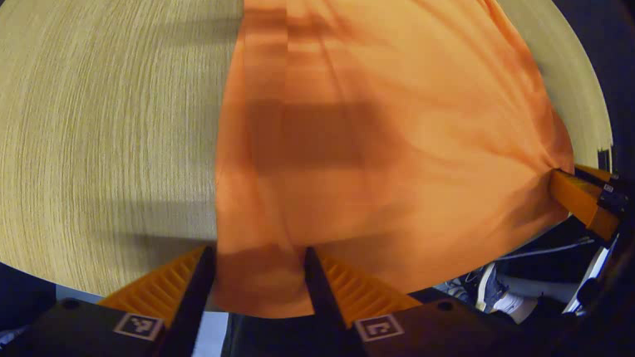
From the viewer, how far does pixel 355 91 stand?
155 millimetres

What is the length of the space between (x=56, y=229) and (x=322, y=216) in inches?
7.09

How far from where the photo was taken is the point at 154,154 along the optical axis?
5.21 inches

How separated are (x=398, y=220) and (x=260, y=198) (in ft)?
0.28

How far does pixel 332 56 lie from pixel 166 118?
0.11 m

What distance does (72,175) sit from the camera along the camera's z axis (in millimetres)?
119

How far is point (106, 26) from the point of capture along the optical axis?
0.13 m

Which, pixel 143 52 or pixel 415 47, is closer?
pixel 143 52

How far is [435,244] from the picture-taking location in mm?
165

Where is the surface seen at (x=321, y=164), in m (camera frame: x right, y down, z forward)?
(0.002, -0.009, 0.149)

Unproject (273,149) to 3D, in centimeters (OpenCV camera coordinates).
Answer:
(-2.4, -1.8, 14.3)

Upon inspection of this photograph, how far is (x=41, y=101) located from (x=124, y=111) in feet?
0.30

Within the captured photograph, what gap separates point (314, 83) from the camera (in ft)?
0.49

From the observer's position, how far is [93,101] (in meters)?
0.12

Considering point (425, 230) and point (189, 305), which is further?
point (425, 230)

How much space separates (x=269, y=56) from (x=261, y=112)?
0.140 ft

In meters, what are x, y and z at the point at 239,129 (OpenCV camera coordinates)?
(-0.043, -0.030, 0.141)

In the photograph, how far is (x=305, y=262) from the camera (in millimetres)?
143

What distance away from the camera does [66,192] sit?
0.12 metres

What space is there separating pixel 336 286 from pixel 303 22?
179mm
